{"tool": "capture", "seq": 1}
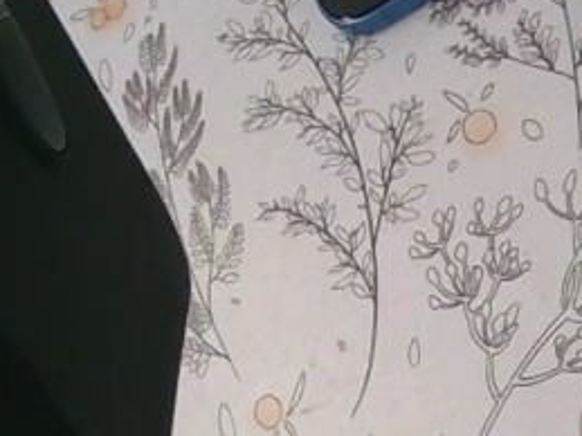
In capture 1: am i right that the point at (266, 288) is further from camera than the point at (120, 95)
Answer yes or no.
No
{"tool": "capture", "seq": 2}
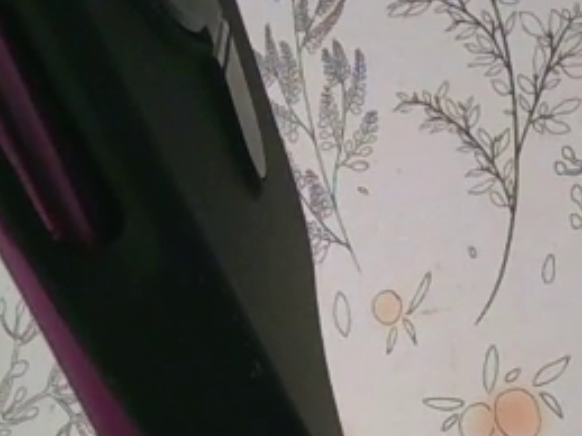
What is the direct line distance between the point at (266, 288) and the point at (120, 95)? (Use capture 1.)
About 8 centimeters
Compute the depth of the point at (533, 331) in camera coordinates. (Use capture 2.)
About 22 centimeters
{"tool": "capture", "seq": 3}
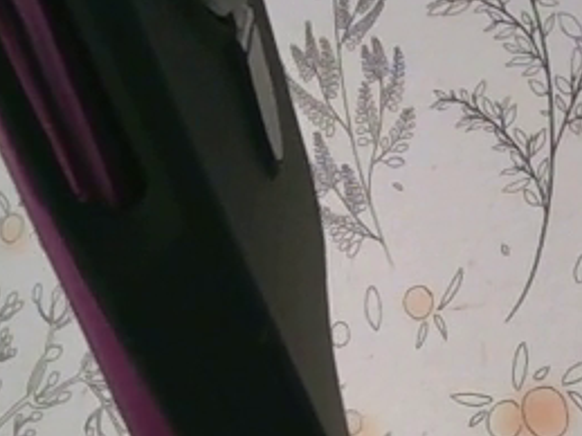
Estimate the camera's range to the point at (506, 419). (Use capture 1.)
About 22 centimeters
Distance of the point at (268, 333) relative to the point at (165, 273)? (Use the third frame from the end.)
About 13 centimeters
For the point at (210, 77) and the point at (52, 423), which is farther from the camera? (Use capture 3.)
The point at (52, 423)
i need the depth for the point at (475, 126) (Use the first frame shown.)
About 24 centimeters
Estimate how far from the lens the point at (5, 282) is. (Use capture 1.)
About 8 centimeters
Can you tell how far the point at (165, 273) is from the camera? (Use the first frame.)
About 12 centimeters
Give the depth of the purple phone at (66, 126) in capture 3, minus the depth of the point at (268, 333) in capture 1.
-18 centimeters
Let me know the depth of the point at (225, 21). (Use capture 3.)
About 9 centimeters
